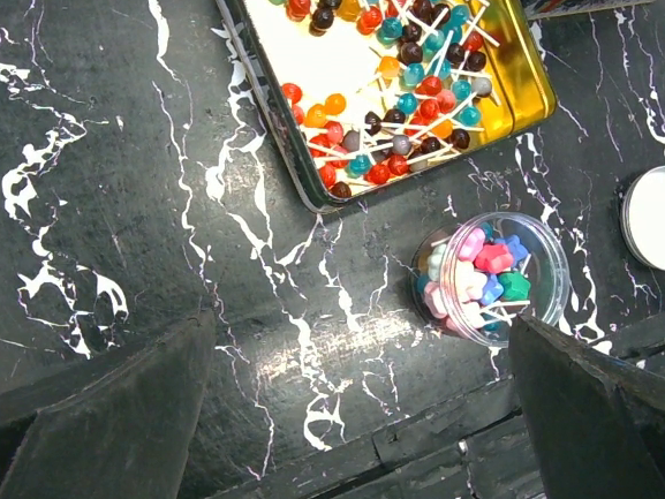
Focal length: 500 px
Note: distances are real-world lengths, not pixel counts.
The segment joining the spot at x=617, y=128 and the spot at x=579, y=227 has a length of 90 mm.
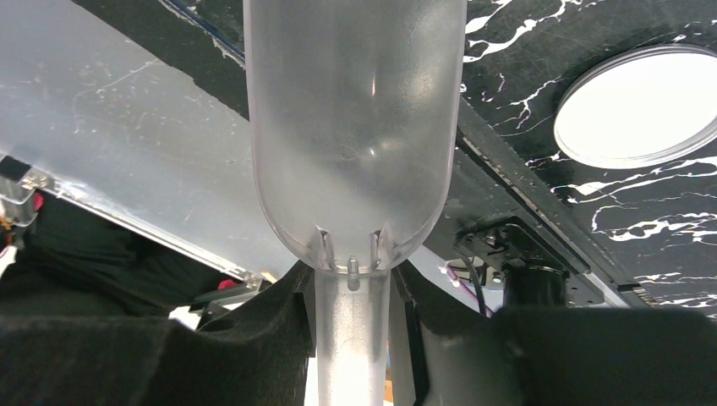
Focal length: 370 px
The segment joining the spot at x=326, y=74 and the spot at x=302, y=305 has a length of 57 mm.
